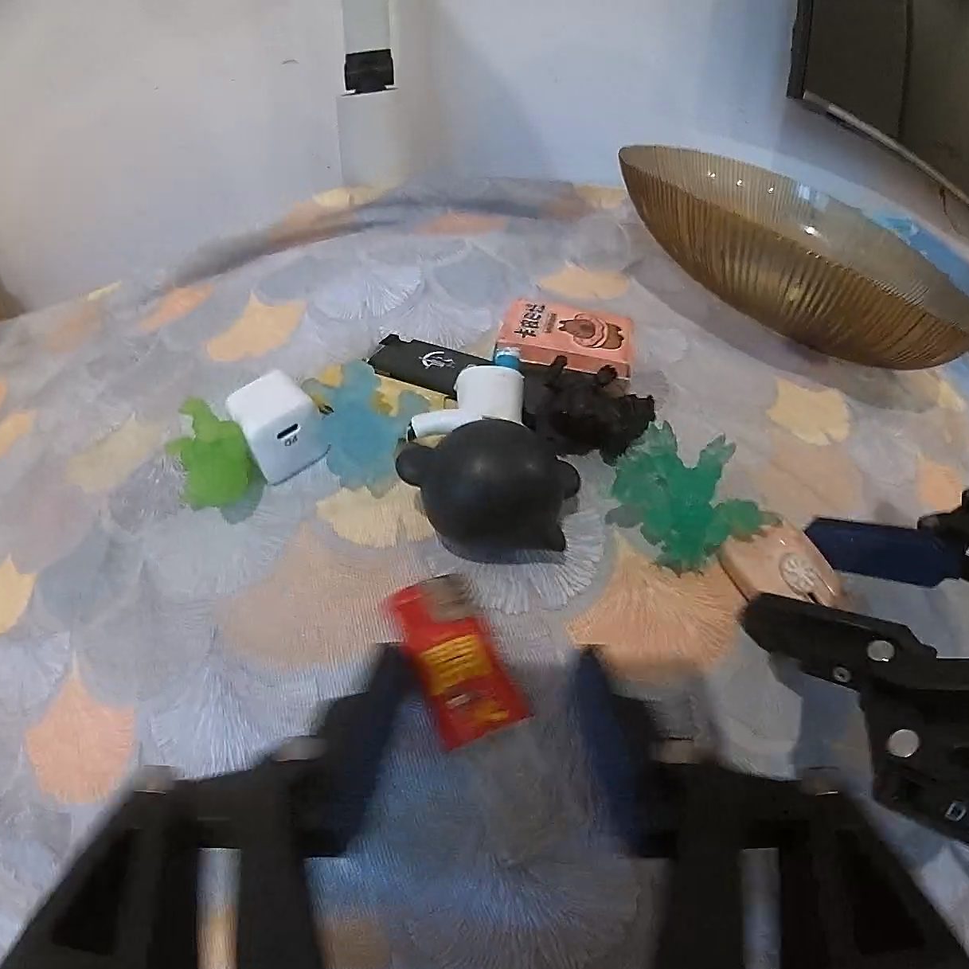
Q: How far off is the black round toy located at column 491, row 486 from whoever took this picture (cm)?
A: around 12.7 centimetres
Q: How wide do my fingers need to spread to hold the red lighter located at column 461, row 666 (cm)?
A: around 2.1 centimetres
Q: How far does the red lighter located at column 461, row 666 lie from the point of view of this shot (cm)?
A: around 11.7 centimetres
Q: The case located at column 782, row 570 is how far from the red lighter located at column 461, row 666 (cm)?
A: around 10.4 centimetres
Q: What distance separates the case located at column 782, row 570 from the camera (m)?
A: around 0.135 metres
